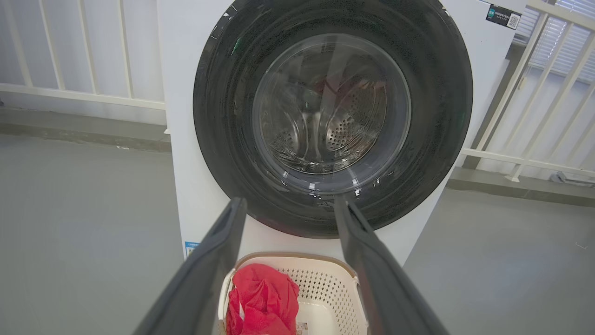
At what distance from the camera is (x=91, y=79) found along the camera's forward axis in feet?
3.42

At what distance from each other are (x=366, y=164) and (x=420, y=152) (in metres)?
0.11

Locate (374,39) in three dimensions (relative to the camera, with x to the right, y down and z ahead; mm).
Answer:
(119, -185, 343)

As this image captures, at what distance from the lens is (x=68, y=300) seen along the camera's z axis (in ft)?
1.56

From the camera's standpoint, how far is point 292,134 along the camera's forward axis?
0.46m

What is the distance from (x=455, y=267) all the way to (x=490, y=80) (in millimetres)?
638

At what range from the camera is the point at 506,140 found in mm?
1329

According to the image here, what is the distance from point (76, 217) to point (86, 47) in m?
0.77

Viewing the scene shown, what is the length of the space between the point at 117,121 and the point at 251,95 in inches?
47.43

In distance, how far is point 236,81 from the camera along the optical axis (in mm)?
359

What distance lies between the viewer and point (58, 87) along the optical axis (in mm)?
1055

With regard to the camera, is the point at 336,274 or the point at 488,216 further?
the point at 488,216

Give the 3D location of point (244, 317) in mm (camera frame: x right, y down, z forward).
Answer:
(-90, 276, 410)

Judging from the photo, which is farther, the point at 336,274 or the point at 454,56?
the point at 336,274

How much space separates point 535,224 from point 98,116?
7.421ft

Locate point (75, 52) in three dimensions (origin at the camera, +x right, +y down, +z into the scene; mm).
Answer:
(-986, -496, 991)

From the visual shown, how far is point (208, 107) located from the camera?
0.36 metres

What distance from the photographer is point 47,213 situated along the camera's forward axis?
67.9cm

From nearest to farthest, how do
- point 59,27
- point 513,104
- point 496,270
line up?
point 496,270 < point 59,27 < point 513,104

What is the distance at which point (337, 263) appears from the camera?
53.4cm

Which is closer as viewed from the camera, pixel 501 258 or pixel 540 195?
pixel 501 258

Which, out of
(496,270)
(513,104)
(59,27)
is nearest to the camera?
(496,270)

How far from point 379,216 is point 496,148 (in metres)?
1.40
